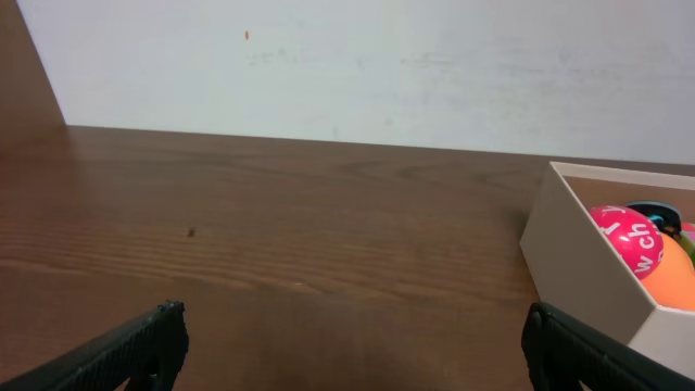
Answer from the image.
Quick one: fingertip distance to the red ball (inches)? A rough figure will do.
10 inches
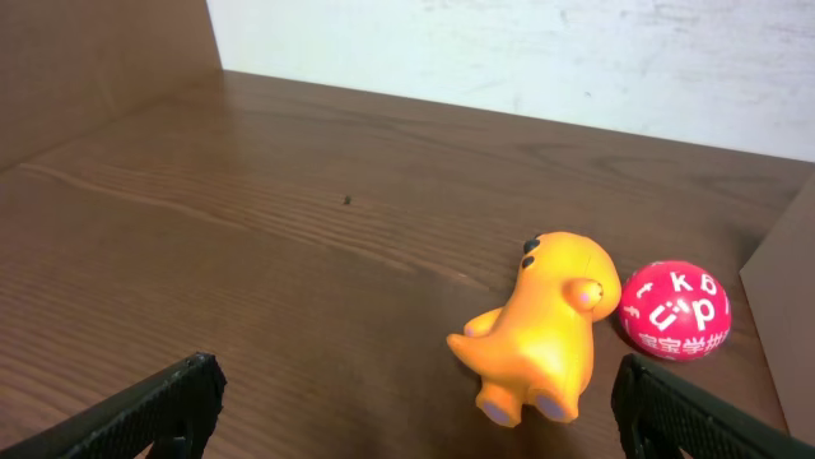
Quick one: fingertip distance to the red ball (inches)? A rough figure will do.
9 inches
